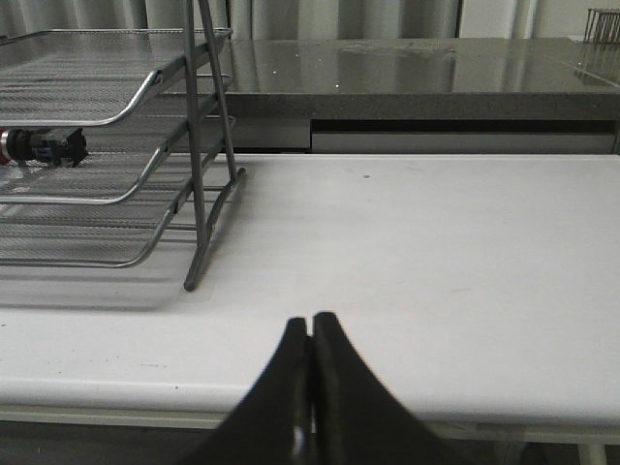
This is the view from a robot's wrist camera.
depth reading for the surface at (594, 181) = 64.2cm
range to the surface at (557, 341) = 37.3cm
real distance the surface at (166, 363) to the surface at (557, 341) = 30.0cm
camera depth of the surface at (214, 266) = 46.9cm
